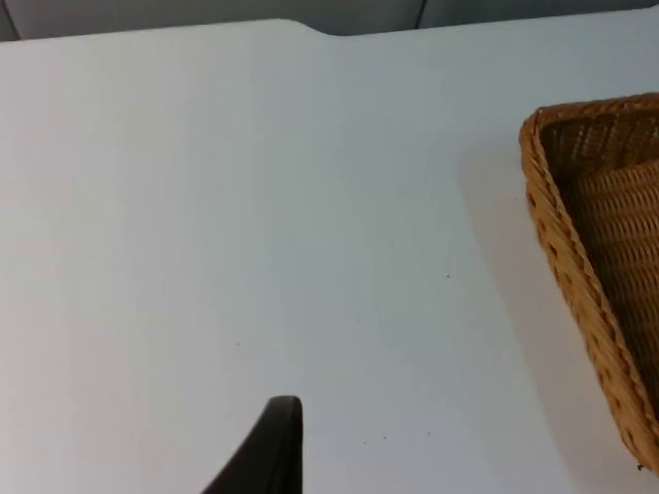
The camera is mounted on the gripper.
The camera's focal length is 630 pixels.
1. Taking 31 centimetres as the threshold, is the basket at column 577, row 270 beyond it from the camera? (yes/no)
yes
2. Let me know the depth of point column 268, row 239. Answer in a sentence.
I'd estimate 48.2 centimetres.
3. What's the depth to point column 412, row 352? Answer in a sentence.
Point column 412, row 352 sits about 45.2 centimetres away.
